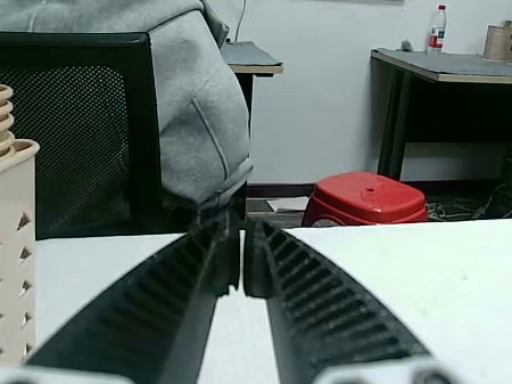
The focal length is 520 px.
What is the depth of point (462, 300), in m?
0.374
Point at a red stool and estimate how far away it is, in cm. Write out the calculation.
Pixel: (362, 198)
Edge pixels: (311, 200), (425, 197)
Size in pixels = sqrt((425 - 311)^2 + (200 - 197)^2) = 114 px
Physical size: about 23.4 cm
Distance from the camera = focal length * physical size / size in pixels = 520 * 23.4 / 114 = 106.7 cm
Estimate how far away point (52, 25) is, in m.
0.561
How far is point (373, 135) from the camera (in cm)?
161.7
